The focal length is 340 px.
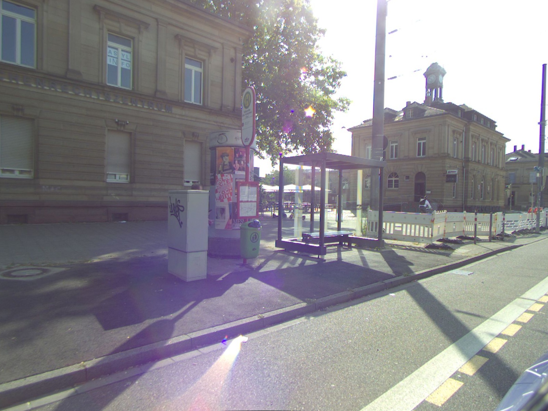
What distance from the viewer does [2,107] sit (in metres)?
11.3

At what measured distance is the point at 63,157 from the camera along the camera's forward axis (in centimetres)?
1254

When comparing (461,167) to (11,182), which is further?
(461,167)

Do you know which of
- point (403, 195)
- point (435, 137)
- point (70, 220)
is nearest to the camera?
point (70, 220)

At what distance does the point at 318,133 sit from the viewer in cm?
2431

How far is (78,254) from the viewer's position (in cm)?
729

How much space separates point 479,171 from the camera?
4142 cm

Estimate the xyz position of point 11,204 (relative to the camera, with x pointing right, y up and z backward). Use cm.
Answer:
(-912, 2, -1153)

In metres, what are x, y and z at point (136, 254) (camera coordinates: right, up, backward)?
(-3.15, -1.07, -7.70)

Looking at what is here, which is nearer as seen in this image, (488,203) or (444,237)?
(444,237)

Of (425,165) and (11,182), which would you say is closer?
(11,182)

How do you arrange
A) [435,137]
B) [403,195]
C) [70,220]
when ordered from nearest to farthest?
[70,220] → [435,137] → [403,195]

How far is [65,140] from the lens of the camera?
12.6m

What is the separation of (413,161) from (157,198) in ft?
106

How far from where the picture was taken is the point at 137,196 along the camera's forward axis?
47.5 ft

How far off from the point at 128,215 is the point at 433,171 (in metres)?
33.2

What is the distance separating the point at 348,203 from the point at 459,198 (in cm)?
1312

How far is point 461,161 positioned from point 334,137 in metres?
21.3

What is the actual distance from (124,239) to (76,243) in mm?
1283

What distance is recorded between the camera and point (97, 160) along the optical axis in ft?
43.7

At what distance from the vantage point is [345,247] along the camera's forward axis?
9.81 metres

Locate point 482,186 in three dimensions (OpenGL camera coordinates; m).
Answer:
(25.28, 2.27, -42.05)

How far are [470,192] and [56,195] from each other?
40914 mm
